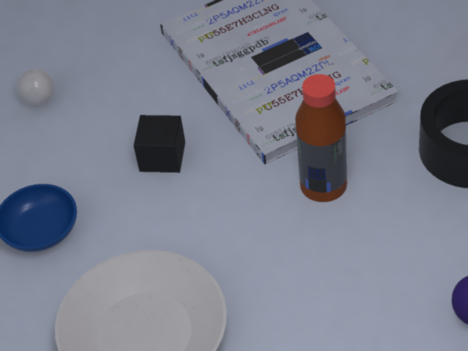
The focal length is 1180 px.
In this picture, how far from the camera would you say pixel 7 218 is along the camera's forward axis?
46.10 inches

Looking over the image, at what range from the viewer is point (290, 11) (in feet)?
4.351

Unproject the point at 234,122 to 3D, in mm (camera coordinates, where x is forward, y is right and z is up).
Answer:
(1234, 0, 55)

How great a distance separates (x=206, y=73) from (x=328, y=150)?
0.223 m

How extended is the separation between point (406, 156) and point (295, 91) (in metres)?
0.140

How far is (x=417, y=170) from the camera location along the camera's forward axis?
117.8cm

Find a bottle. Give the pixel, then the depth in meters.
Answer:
(321,140), 1.094 meters

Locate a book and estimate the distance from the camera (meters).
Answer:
[273,66], 1.272 meters

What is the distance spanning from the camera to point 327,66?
1.263m

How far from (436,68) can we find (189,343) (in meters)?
0.423

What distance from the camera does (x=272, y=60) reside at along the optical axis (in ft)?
4.192

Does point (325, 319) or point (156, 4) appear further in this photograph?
point (156, 4)

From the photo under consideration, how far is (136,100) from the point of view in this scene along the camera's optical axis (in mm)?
1277

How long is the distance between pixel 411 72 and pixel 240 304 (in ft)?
1.125

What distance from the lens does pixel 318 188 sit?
3.762 ft

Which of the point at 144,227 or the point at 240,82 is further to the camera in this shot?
the point at 240,82

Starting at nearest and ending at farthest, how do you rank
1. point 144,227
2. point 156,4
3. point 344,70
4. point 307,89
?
point 307,89
point 144,227
point 344,70
point 156,4

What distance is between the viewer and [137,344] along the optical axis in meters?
1.069

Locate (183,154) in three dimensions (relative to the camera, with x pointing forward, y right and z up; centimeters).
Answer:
(121.7, -5.2, 2.1)
